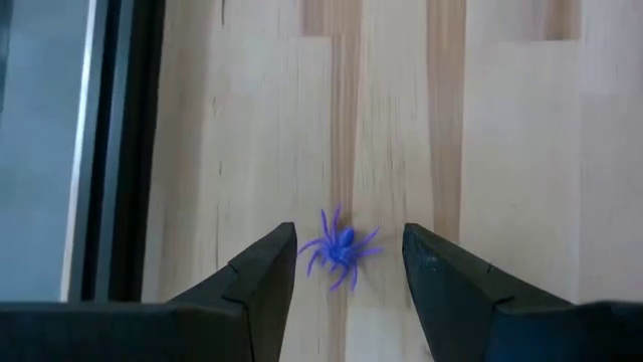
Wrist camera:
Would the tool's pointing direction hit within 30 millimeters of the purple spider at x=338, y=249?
Yep.
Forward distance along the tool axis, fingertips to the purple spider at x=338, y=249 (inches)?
0.7
